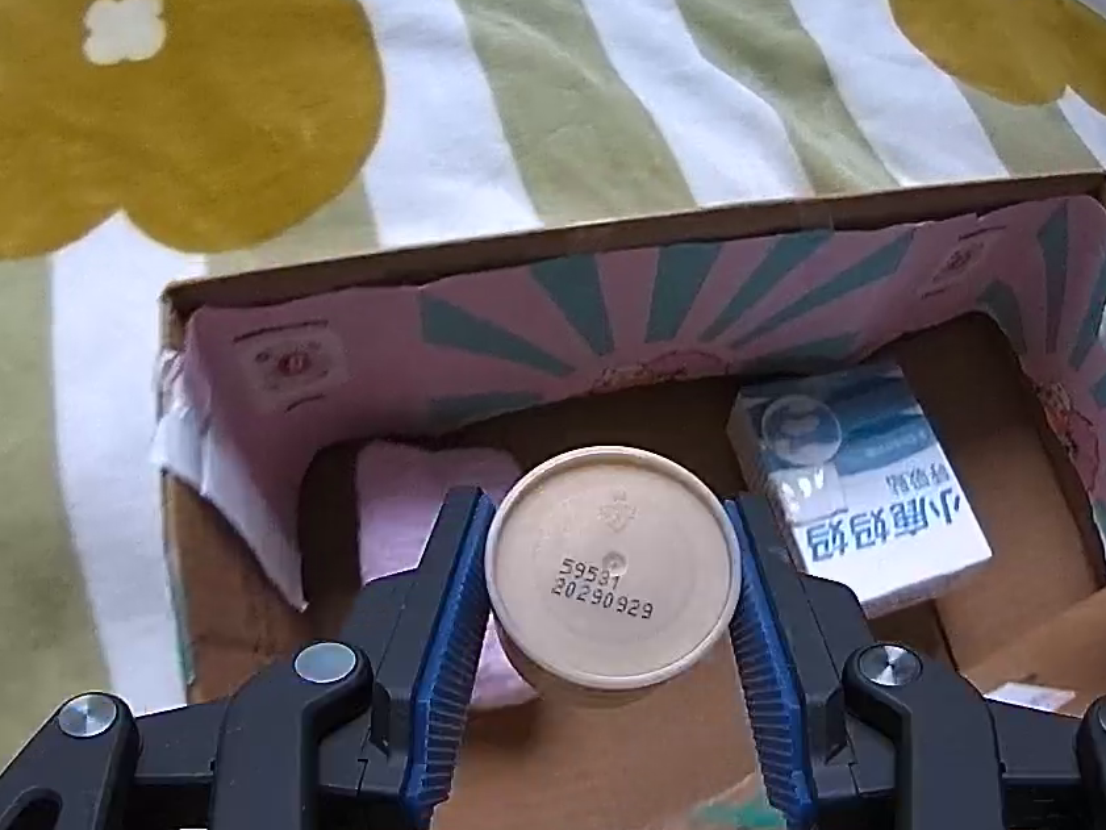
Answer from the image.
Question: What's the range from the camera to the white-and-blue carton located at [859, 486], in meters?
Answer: Roughly 0.257 m.

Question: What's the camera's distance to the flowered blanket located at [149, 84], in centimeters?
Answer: Approximately 32.1 cm.

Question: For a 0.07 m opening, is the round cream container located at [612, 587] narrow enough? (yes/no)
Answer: Yes

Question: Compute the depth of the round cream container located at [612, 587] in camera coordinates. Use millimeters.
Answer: Depth: 101 mm.

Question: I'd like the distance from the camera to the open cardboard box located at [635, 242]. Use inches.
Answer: Roughly 8.5 in from the viewpoint.

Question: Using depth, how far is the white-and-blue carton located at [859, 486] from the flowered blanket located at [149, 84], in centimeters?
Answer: About 34.3 cm, straight-line.

